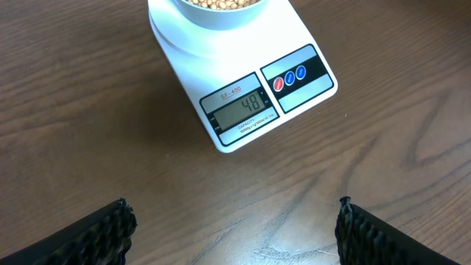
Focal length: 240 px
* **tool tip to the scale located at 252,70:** 0.187 meters.
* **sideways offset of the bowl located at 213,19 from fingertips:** 0.020 meters to the left.
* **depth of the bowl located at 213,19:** 0.208 meters.
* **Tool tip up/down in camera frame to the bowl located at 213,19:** Up.
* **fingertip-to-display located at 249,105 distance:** 0.166 meters.
